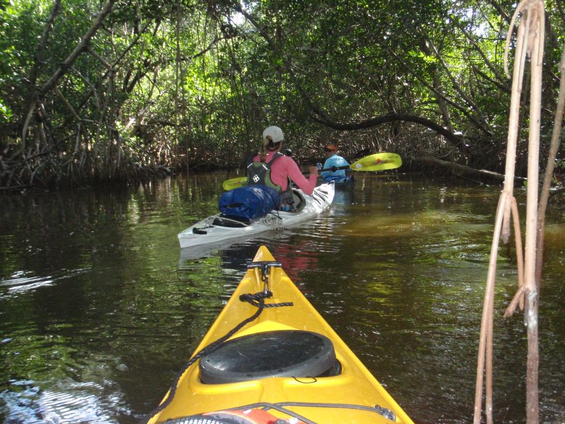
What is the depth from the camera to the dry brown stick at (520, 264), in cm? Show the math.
Opposite edges: (515, 198), (508, 317)
Real size across the line of sight ~ 19.7 cm
Apparent size = sqrt((515 - 508)**2 + (317 - 198)**2) = 119 px
Focal length ~ 520 px
Depth = focal length * real size / apparent size = 520 * 19.7 / 119 = 86.1 cm
